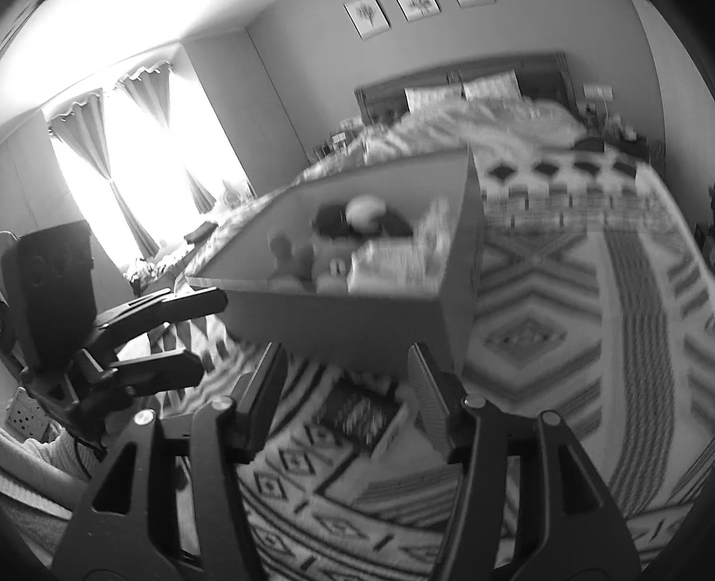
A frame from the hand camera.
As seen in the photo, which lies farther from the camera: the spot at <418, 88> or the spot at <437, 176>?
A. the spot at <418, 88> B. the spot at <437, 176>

A.

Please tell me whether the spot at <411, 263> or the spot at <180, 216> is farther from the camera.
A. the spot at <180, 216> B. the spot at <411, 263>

A.

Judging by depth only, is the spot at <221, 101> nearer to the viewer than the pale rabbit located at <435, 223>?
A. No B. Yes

A.

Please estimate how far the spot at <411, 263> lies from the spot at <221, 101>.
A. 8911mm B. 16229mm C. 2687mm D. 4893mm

C.

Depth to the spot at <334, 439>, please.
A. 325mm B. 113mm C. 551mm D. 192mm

D.

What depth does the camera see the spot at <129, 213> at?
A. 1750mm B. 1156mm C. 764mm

A.

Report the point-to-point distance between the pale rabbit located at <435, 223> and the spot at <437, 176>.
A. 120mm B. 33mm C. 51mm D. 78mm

D.

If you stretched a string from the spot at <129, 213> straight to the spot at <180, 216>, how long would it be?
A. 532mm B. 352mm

A.

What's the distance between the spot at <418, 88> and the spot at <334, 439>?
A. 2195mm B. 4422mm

A.

